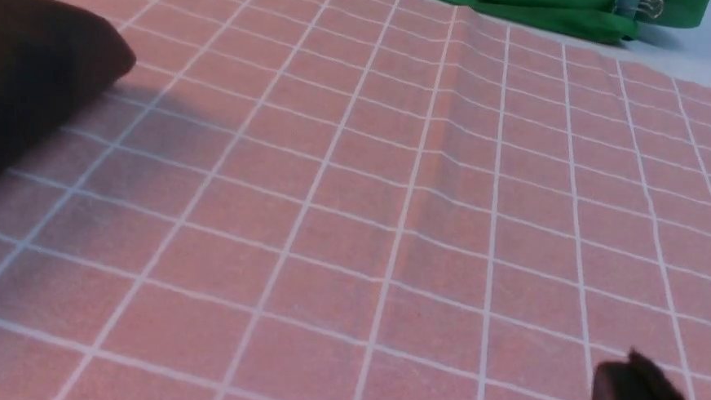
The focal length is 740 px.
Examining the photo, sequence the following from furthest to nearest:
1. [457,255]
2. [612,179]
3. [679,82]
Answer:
[679,82] → [612,179] → [457,255]

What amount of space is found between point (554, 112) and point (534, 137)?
40 millimetres

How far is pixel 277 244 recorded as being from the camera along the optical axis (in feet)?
1.109

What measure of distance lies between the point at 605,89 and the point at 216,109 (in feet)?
0.915

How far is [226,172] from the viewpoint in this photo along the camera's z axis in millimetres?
371

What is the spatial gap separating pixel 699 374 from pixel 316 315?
17.4 centimetres

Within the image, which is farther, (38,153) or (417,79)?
(417,79)

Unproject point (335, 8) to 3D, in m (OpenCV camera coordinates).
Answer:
(-0.014, -0.137, 0.540)

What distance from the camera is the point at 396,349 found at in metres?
0.302

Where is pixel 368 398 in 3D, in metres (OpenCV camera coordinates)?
(0.005, 0.076, 0.281)

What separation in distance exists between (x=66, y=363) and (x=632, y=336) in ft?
0.779

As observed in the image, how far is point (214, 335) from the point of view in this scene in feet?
0.960

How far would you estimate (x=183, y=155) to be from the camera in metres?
0.376

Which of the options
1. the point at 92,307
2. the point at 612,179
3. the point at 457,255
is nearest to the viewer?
the point at 92,307

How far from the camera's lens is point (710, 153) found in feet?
1.555

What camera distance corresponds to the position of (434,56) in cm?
51.1

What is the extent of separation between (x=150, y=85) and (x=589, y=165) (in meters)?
0.256

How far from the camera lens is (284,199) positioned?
363 mm

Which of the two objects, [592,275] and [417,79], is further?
[417,79]

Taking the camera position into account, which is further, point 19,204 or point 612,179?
point 612,179

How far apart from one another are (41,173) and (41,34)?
0.206ft

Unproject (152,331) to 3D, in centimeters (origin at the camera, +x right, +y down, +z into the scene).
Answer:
(-7.7, 5.0, 28.9)

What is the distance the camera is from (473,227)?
0.373 meters
